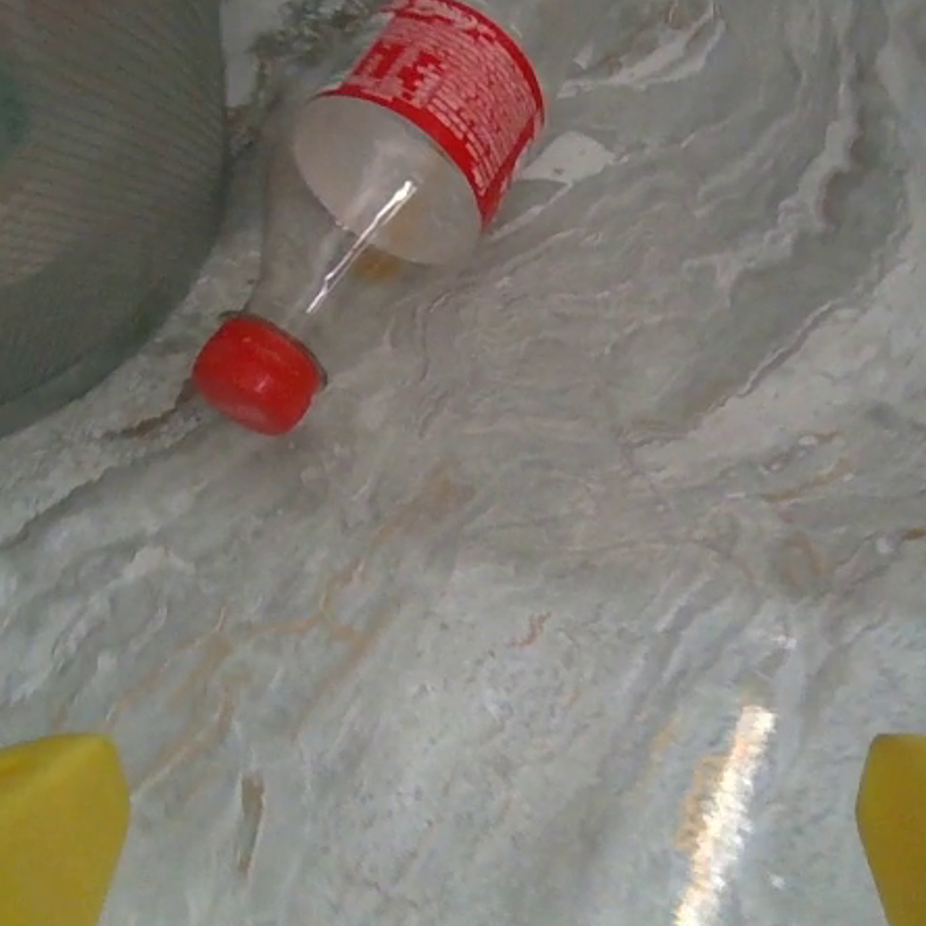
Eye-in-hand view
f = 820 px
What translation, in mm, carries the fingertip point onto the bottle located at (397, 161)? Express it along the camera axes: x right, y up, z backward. [-23, 118, -124]
